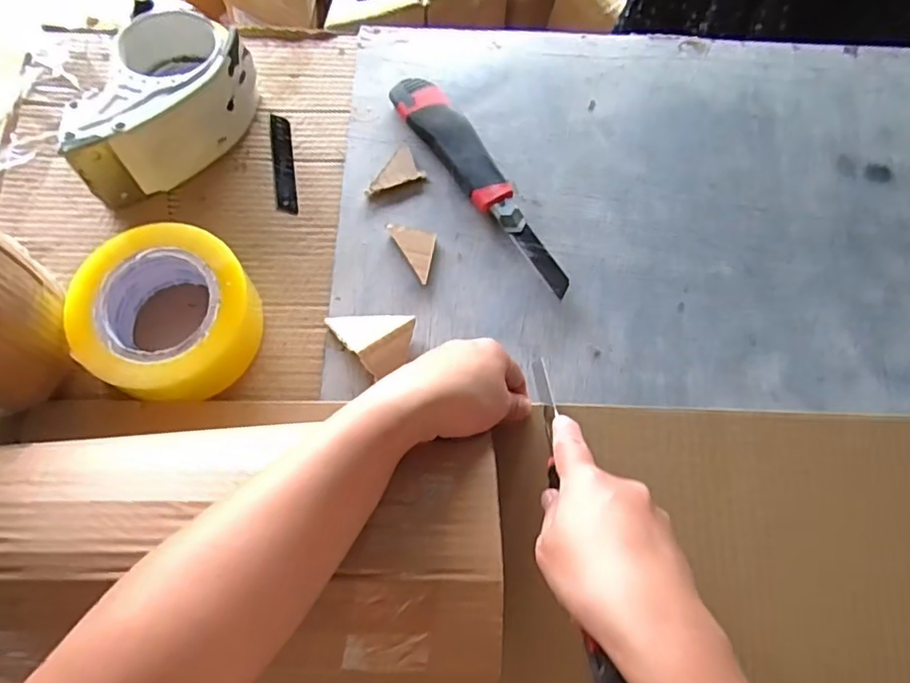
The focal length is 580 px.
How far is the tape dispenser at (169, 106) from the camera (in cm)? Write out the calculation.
Edge pixels: (78, 175), (235, 30)
Physical size ≈ 17.1 cm
Size in pixels = √((235 − 78)² + (175 − 30)²) = 214 px
Depth = focal length × physical size ÷ size in pixels = 580 × 17.1 ÷ 214 = 46.3 cm
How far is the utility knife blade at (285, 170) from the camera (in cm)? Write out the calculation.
Edge pixels: (278, 115), (287, 213)
Physical size ≈ 8.2 cm
Size in pixels = √((287 − 278)² + (213 − 115)²) = 98 px
Depth = focal length × physical size ÷ size in pixels = 580 × 8.2 ÷ 98 = 48.5 cm
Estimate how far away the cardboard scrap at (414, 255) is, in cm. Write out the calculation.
Edge pixels: (420, 230), (421, 284)
Physical size ≈ 4.3 cm
Size in pixels = √((421 − 420)² + (284 − 230)²) = 54 px
Depth = focal length × physical size ÷ size in pixels = 580 × 4.3 ÷ 54 = 46.2 cm
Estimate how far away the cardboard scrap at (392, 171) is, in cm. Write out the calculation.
Edge pixels: (365, 193), (425, 173)
Physical size ≈ 5.2 cm
Size in pixels = √((425 − 365)² + (193 − 173)²) = 63 px
Depth = focal length × physical size ÷ size in pixels = 580 × 5.2 ÷ 63 = 47.9 cm
